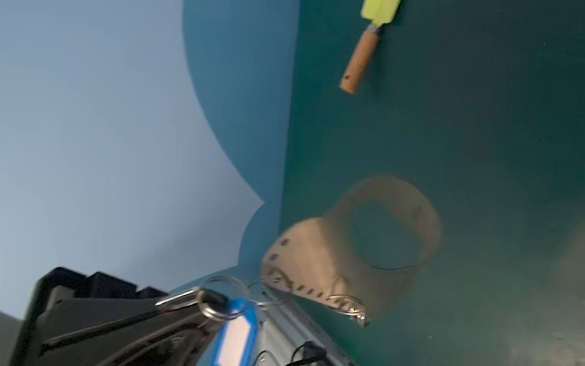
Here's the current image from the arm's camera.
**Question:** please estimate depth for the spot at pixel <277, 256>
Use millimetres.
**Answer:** 183 mm

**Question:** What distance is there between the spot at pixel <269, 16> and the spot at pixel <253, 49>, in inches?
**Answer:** 3 in

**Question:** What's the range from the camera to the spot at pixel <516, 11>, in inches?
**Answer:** 13 in

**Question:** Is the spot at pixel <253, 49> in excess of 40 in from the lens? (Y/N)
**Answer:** N

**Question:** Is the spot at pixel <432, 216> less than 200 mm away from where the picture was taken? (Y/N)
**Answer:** N

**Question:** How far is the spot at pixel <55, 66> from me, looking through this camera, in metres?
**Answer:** 0.68 m

